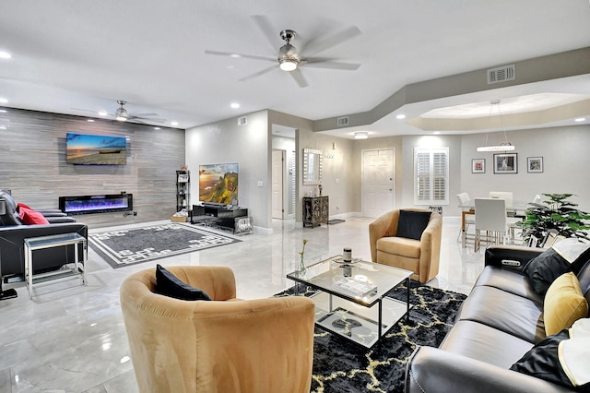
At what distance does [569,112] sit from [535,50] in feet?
12.4

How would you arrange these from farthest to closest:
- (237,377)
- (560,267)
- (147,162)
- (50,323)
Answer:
(147,162) → (50,323) → (560,267) → (237,377)

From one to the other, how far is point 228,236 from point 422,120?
5694 millimetres

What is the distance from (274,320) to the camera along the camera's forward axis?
1218 mm

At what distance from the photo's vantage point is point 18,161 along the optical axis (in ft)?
19.4

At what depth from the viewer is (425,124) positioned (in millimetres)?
7332

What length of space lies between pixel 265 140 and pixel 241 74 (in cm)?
222

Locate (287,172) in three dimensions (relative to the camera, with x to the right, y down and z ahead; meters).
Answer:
(-0.24, -0.72, 8.59)

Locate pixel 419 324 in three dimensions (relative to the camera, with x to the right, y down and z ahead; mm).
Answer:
(1067, 1090, 2398)

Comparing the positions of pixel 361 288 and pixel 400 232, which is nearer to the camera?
pixel 361 288

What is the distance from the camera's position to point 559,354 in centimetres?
91

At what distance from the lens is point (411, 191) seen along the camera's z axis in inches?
324

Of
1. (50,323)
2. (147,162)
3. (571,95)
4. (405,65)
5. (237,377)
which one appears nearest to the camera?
(237,377)

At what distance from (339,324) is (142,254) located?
3.67m

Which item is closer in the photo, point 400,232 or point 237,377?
point 237,377

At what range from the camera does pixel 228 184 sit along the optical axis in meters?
7.11

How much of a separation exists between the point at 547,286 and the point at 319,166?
617 centimetres

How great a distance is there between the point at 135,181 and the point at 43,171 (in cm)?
186

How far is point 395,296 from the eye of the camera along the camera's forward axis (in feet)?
9.62

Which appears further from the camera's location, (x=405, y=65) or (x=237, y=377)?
(x=405, y=65)

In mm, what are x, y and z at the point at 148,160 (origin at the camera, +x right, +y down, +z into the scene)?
(-4049, -1009, 7785)

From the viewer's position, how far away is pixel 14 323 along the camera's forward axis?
2477 millimetres

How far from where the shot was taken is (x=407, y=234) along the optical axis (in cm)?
379
